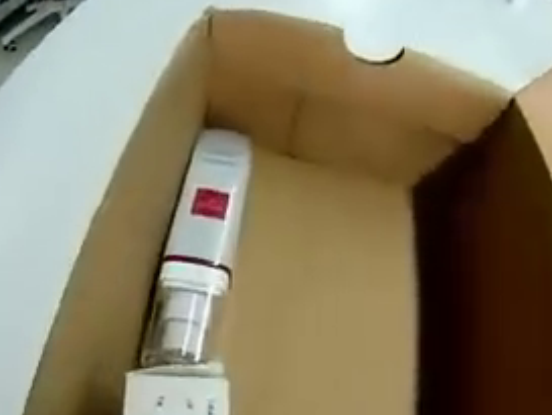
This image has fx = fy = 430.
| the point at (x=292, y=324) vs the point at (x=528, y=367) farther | the point at (x=292, y=324) |
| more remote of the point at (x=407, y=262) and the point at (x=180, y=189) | the point at (x=407, y=262) |
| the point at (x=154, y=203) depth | 15.1 cm |
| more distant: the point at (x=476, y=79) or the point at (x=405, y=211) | the point at (x=405, y=211) |
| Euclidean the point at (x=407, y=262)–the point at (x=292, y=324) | 7.6 cm |
